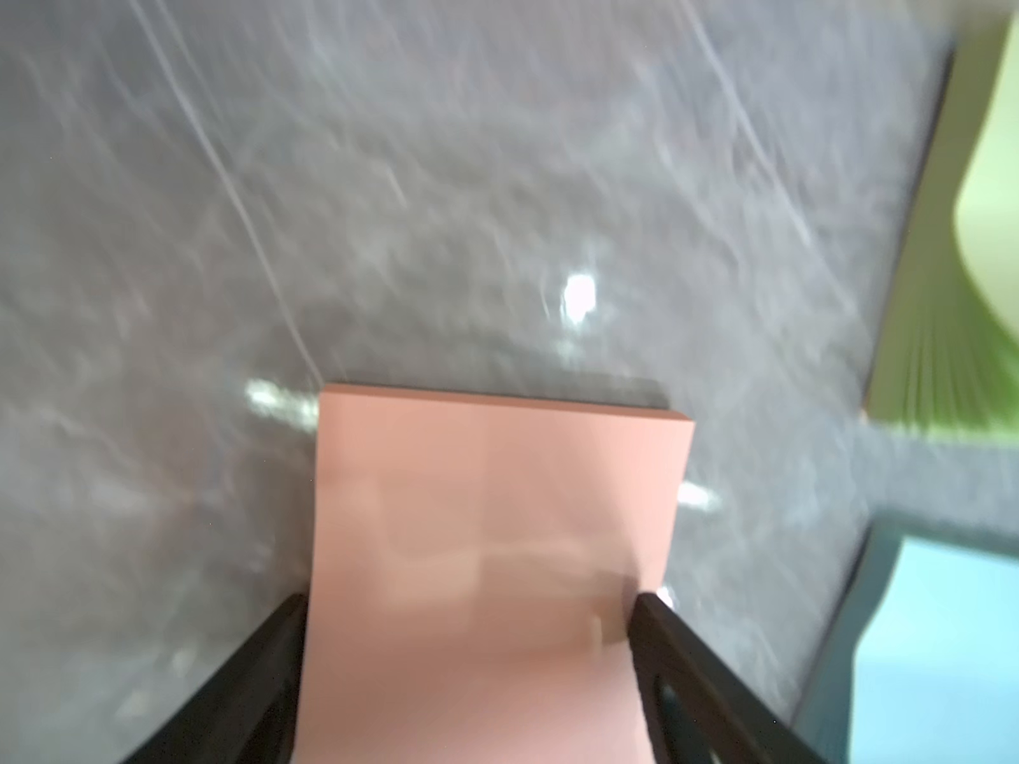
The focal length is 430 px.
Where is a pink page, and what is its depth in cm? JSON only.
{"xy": [495, 510], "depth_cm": 8.8}
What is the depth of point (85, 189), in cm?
7.7
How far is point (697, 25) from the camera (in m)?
0.083
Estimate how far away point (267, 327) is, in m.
0.085
